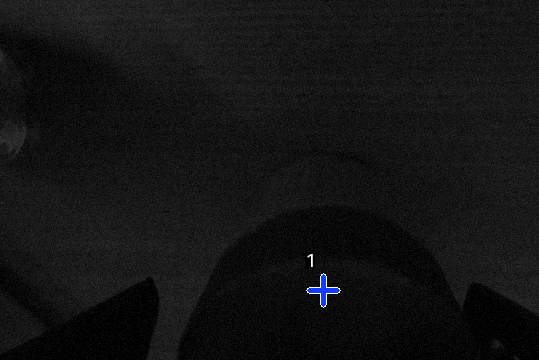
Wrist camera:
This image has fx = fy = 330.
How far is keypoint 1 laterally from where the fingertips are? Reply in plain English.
Maybe 0.3 centimeters to the right.
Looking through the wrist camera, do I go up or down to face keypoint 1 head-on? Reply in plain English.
I'd say up.
